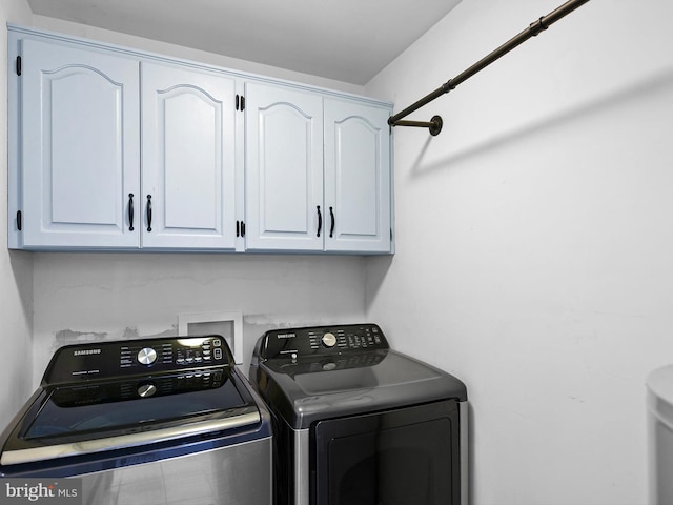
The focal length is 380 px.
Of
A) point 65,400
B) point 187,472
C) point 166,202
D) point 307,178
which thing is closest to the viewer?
point 187,472

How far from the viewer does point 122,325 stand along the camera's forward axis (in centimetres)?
179

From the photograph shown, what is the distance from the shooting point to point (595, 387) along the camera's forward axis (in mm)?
1065

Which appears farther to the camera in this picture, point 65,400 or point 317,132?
point 317,132

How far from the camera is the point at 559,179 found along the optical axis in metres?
1.16

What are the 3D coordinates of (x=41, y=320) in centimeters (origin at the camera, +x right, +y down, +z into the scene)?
(-130, 30, 165)

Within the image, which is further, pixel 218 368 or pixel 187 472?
pixel 218 368

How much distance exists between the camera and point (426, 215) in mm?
1784

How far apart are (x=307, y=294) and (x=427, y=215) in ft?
2.75

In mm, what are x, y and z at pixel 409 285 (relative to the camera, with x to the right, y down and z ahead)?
(370, 168, 1905)

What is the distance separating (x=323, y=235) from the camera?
186cm

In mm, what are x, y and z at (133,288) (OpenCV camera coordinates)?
(-979, 175, 1812)

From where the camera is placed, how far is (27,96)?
136 cm

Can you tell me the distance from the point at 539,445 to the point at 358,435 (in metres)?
0.60

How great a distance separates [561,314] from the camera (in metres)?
1.16

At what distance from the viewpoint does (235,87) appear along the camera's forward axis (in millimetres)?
1676

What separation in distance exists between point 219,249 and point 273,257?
50 centimetres

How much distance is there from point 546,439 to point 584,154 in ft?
2.93

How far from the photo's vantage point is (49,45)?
1.39 m

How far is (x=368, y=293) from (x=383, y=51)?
4.40ft

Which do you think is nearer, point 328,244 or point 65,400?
point 65,400

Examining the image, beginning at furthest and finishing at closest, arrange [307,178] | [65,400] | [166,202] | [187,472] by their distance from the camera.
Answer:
1. [307,178]
2. [166,202]
3. [65,400]
4. [187,472]

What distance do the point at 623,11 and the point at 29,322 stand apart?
7.68 ft
